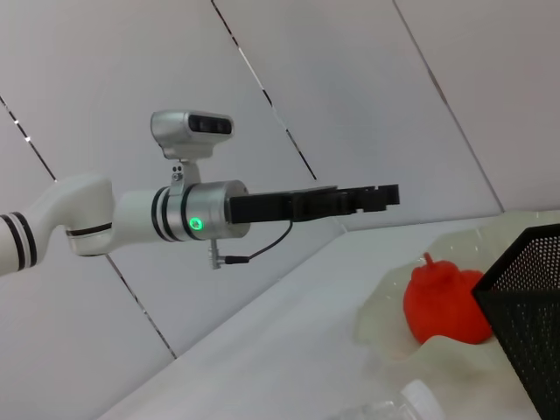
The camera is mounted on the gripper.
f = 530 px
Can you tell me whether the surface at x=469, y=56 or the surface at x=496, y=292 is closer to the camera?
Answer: The surface at x=496, y=292 sits closer.
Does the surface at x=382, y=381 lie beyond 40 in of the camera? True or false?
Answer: False.
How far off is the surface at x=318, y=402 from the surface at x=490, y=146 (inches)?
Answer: I'd say 14.7 in.
